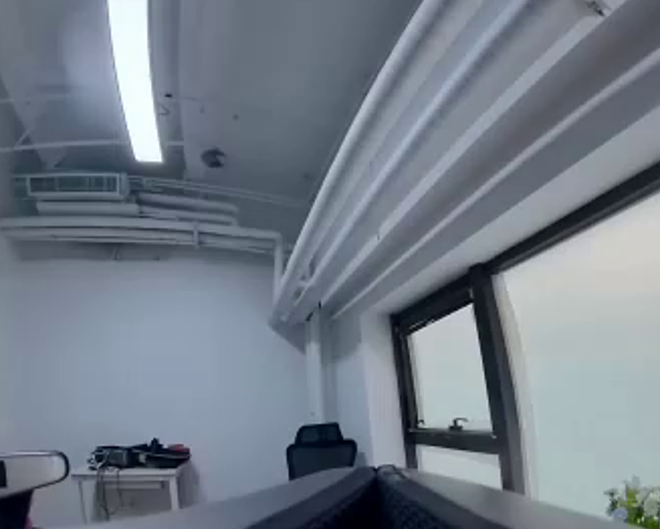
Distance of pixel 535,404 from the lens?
Approximately 41.6 in.
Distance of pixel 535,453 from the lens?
Approximately 39.1 in.
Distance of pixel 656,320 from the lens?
Approximately 25.7 in.
